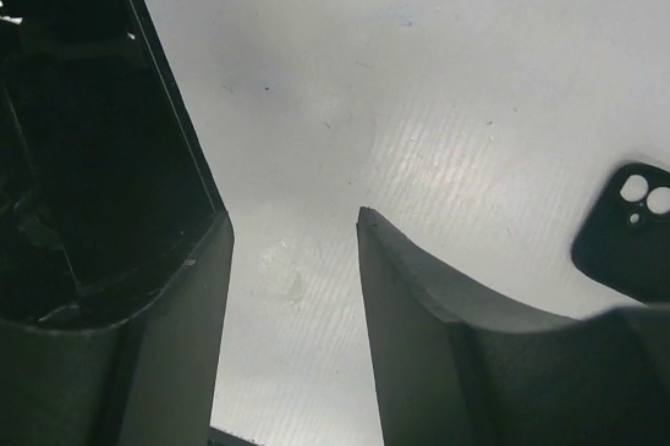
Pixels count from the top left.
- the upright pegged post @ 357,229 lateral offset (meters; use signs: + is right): Can't see any upright pegged post.
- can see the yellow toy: No.
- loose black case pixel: 643,231
